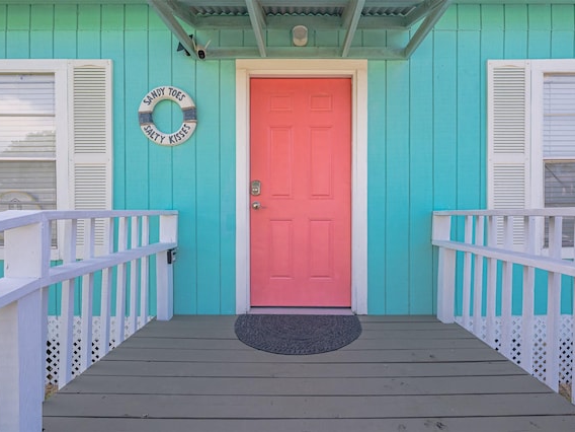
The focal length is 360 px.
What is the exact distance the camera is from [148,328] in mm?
2444

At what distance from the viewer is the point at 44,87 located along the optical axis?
9.19ft

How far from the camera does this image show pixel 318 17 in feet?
8.31

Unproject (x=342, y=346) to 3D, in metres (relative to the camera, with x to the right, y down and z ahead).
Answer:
(0.33, 0.77, 2.13)

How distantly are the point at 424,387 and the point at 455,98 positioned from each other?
83.2 inches

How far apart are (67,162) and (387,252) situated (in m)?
2.56

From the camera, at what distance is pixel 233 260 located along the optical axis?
2796mm

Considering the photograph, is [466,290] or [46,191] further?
[46,191]

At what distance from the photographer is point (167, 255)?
8.66 feet

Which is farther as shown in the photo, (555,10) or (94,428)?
(555,10)

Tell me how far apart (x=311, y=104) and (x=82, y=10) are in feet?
6.21

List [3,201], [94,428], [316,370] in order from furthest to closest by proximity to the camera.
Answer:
[3,201], [316,370], [94,428]

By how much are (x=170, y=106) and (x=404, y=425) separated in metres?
2.54

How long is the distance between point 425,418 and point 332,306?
1.44 metres

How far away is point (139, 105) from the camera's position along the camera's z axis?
2.77 meters

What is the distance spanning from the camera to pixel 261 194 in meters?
2.88

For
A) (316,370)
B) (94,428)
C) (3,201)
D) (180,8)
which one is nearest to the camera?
(94,428)

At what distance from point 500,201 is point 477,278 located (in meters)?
0.82

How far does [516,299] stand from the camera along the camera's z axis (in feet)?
9.11

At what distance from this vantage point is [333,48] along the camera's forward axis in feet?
8.69

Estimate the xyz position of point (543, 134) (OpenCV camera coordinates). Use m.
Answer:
(1.95, -0.62, 2.76)

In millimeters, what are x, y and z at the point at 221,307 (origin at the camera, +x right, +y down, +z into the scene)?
(-517, 714, 2801)

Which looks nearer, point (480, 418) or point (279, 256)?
point (480, 418)
